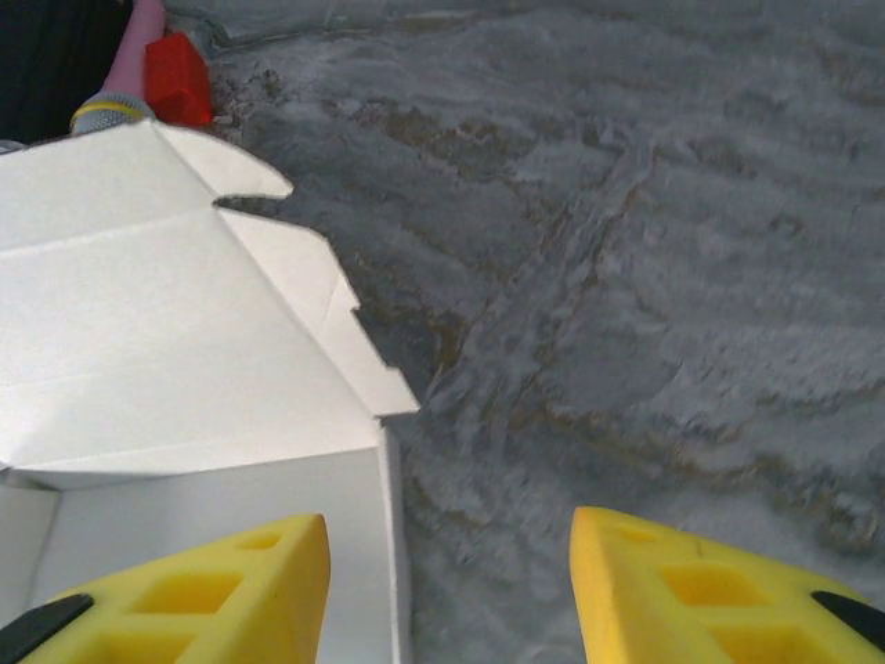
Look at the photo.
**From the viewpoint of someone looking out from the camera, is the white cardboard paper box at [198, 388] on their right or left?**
left

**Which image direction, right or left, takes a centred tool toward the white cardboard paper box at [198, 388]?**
left

